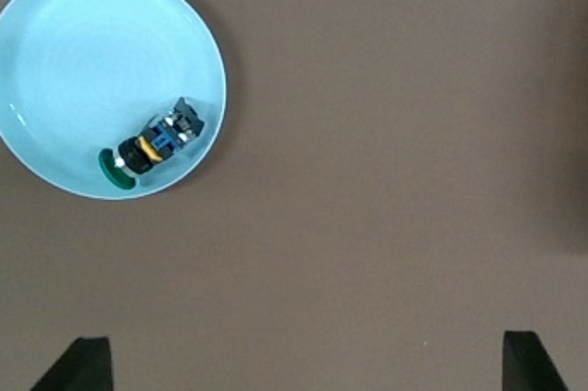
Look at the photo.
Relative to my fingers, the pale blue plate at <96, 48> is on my left.
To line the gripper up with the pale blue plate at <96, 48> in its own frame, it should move 0.19m left and 0.07m up.
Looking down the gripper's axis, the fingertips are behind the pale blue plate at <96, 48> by 0.36m.
